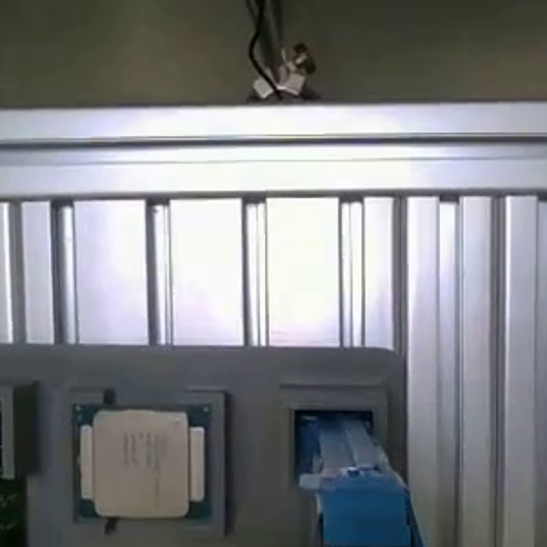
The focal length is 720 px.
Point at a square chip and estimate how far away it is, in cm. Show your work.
Position in the image: (144, 462)
Endpoints: (77, 462), (206, 462)
Size in pixels = 206 - 77 = 129 px
Real size ≈ 5.0 cm
Distance = focal length × real size / size in pixels = 720 × 5.0 / 129 = 27.9 cm
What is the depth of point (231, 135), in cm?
28.8
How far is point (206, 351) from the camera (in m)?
0.288
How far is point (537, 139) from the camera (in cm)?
28.8
